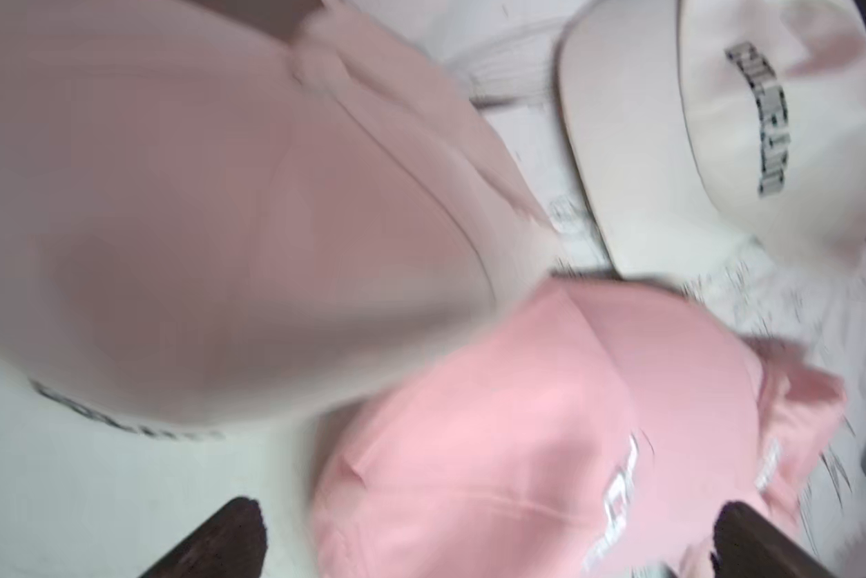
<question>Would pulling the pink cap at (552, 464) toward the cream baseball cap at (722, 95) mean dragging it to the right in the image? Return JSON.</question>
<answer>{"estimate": "yes"}</answer>
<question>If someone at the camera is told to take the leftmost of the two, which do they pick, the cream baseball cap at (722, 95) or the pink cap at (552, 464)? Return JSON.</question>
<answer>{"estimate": "the pink cap"}</answer>
